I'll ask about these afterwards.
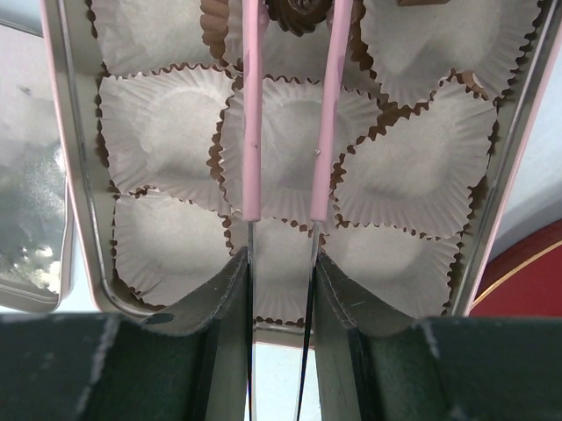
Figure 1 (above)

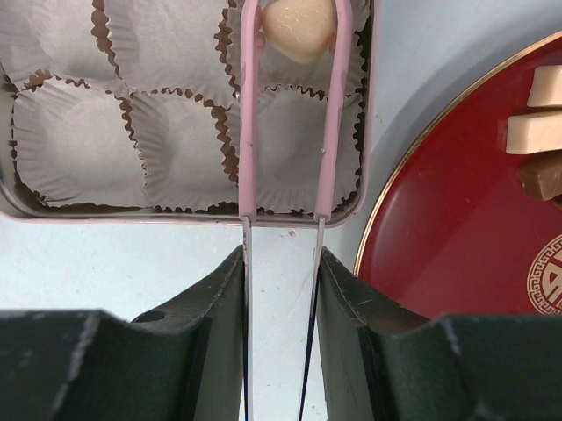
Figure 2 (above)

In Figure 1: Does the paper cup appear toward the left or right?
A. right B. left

A

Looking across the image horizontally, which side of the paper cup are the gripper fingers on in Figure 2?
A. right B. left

A

